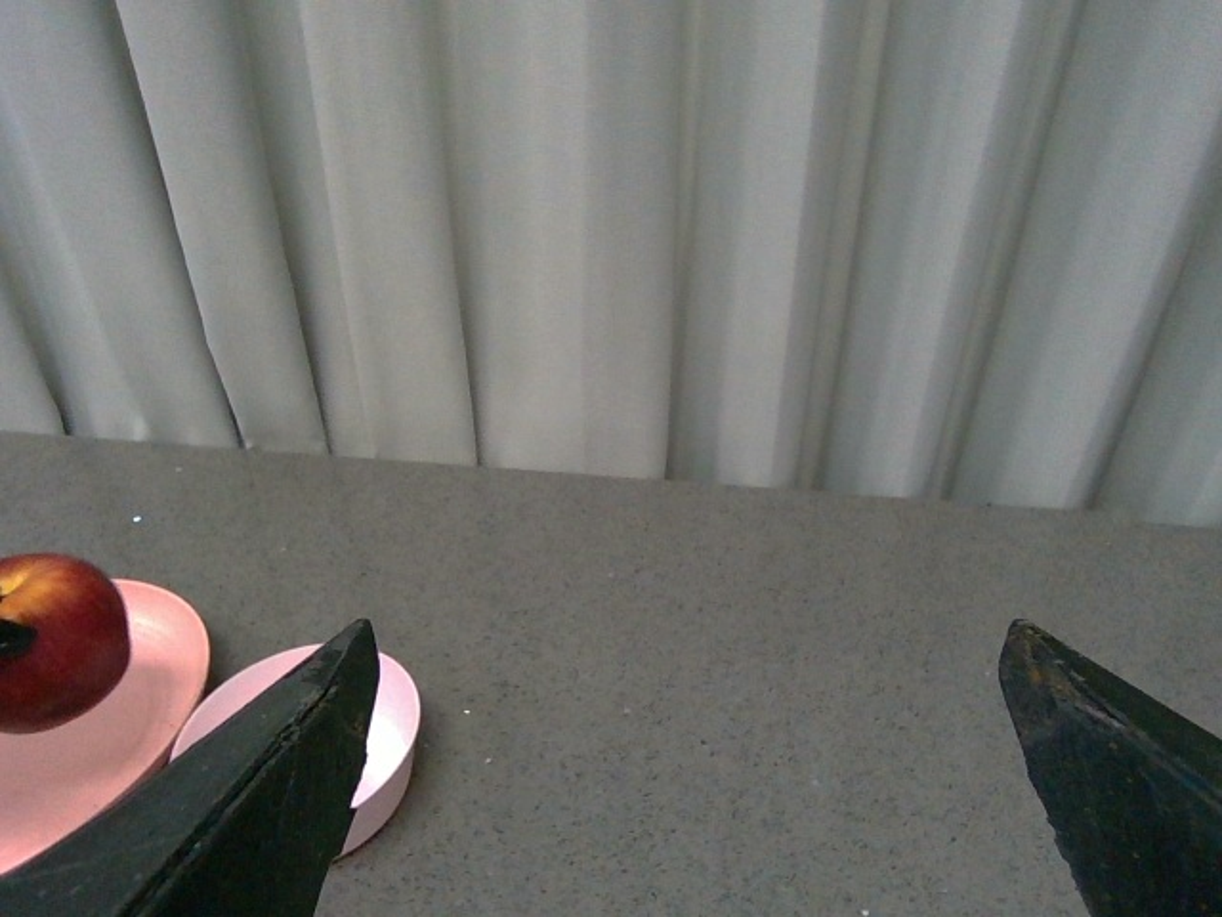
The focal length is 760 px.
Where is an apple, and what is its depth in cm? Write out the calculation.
Location: (60, 639)
Opposite edges: (64, 556), (64, 721)
Span in the image = 721 - 556 = 165 px
Actual span ≈ 8.1 cm
Distance from the camera = focal length * actual span / span in the image = 760 * 8.1 / 165 = 37.3 cm
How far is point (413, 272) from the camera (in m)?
0.61
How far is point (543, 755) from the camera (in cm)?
43.8
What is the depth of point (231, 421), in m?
0.72
